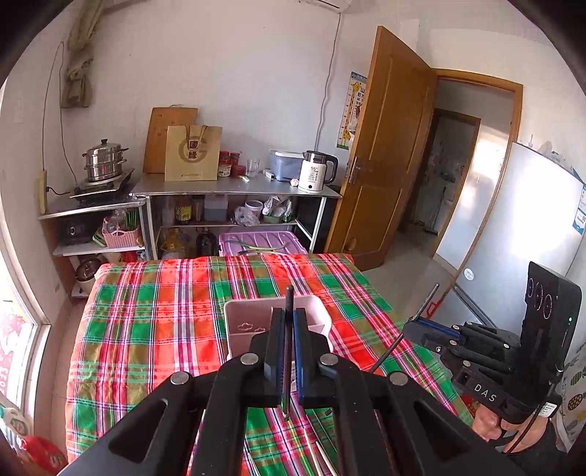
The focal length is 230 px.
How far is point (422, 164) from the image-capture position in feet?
8.988

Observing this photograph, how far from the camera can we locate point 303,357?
3.18 inches

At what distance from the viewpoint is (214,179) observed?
1200 mm

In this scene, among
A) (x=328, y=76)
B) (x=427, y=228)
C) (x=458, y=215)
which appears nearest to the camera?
(x=328, y=76)

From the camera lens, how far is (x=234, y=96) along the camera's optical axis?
1157 millimetres

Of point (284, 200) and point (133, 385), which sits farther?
point (284, 200)

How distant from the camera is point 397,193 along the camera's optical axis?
1.643 m

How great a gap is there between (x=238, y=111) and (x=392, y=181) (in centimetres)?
122.2

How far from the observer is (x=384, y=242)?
1938mm

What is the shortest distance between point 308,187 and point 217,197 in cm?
58.8

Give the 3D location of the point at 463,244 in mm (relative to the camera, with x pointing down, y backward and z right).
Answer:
(-154, -2186, 2147)

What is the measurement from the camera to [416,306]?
174.6cm

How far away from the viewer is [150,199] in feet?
3.076

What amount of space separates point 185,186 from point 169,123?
0.503 meters

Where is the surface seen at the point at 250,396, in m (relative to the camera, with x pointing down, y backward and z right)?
(0.047, -0.064, -0.013)

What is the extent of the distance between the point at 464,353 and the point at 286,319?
0.460ft

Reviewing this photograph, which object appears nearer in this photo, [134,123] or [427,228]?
[134,123]
